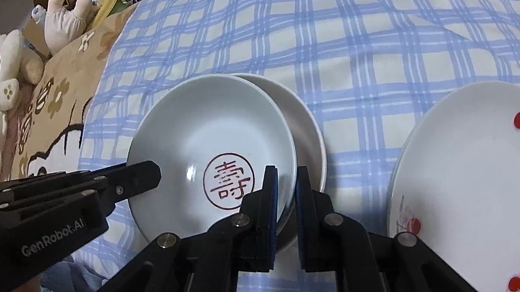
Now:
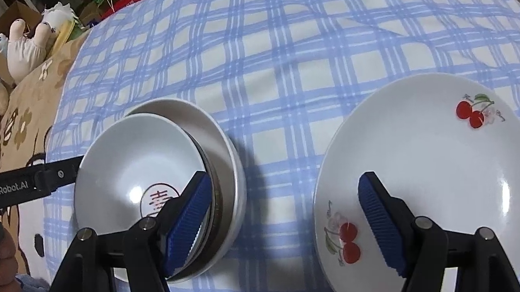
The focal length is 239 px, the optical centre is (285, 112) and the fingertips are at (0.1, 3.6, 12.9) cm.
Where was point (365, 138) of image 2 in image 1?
[438, 137]
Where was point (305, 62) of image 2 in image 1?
[379, 54]
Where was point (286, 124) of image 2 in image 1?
[359, 115]
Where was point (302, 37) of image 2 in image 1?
[376, 29]
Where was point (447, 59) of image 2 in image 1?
[508, 68]
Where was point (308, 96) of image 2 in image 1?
[381, 89]
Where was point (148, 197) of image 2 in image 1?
[213, 169]
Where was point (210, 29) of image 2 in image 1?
[277, 11]
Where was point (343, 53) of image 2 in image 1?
[415, 50]
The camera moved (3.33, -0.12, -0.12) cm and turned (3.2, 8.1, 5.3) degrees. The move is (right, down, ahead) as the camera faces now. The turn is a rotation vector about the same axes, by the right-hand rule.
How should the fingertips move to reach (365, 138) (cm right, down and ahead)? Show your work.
Match in image 1: (438, 137)
Lens distortion: too large to triangulate
Depth by eye ≈ 15.6 cm
Right of the camera ≈ 5.5 cm
Down from the camera ≈ 1.8 cm
Offset = (right, down, depth) - fingertips = (5.5, 1.8, 15.6) - (0.1, 3.6, 12.9) = (5.4, -1.8, 2.7) cm
Between the fingers? no
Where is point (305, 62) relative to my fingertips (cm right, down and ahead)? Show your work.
Match in image 1: (379, 54)
Lens distortion: too large to triangulate
Depth by eye ≈ 21.3 cm
Right of the camera = (x - centre x) · depth / focal length = (305 - 285) · 21.3 / 239 = 1.8 cm
Down from the camera = (y - centre y) · depth / focal length = (62 - 112) · 21.3 / 239 = -4.5 cm
Offset = (right, down, depth) - fingertips = (1.8, -4.5, 21.3) - (0.1, 3.6, 12.9) = (1.7, -8.1, 8.4) cm
Between the fingers? no
